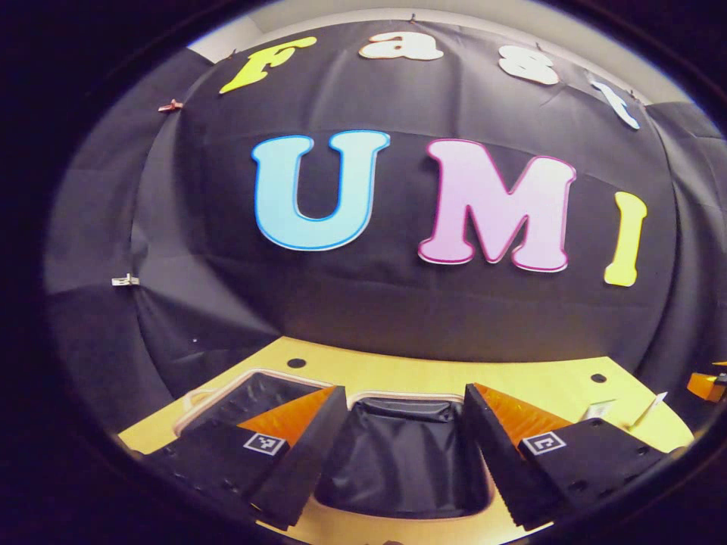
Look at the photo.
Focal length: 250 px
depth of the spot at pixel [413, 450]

roughly 293 mm

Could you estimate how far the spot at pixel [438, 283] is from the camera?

roughly 522 mm

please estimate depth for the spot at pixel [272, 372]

roughly 479 mm

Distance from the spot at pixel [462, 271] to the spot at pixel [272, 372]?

roughly 499 mm

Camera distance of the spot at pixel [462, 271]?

roughly 496 mm

